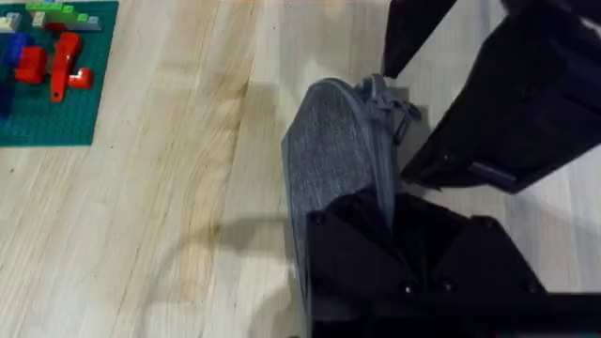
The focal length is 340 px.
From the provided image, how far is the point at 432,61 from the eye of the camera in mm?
323

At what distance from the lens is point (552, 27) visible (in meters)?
0.120

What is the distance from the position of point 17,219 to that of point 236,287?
195 millimetres

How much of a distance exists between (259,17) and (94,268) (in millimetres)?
273

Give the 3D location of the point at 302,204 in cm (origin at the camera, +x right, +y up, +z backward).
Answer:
(0.4, -2.2, -23.8)

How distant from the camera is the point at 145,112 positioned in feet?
1.029

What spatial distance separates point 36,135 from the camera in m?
0.307

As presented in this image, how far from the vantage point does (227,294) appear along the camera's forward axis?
0.263m

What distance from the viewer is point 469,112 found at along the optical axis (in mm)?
146

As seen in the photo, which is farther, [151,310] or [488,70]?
[151,310]

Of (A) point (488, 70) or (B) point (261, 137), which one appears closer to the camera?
(A) point (488, 70)

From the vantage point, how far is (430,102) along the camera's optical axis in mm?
309

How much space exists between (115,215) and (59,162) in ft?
0.245

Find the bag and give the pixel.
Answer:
[339, 161]

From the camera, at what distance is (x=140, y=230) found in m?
0.280

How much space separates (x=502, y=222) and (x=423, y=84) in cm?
13.6

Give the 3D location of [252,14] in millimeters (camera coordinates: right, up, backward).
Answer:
(-46, 159, -345)

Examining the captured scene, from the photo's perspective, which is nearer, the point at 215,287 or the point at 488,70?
the point at 488,70
